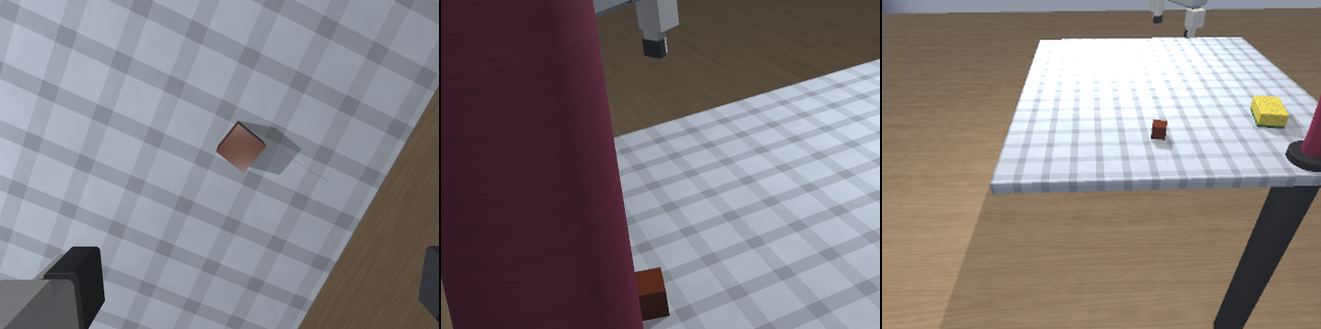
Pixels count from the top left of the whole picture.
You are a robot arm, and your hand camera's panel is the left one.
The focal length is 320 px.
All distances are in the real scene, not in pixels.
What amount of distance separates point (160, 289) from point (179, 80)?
0.235 metres

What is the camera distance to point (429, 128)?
106.5 cm

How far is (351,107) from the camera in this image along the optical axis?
1.035 ft

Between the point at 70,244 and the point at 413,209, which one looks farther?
the point at 413,209

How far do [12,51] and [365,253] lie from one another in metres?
1.229

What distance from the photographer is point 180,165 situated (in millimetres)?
337

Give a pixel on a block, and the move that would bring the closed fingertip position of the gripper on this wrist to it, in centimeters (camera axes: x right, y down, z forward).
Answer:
(240, 147), offset (0.7, -4.8, 20.4)

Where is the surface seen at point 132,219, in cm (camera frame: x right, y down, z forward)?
(-9.5, 5.9, 35.3)

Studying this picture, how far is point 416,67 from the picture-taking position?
30.4 cm

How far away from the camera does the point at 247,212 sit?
1.134ft

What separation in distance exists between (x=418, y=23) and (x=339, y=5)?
79 millimetres

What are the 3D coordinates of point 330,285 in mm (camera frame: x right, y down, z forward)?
(434, 471, 1216)

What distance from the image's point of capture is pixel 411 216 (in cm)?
113.9

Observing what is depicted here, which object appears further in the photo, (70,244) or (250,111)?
(70,244)

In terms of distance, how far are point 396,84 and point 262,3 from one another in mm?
153

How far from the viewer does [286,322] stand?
1.230 feet

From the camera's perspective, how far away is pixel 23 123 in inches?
13.13
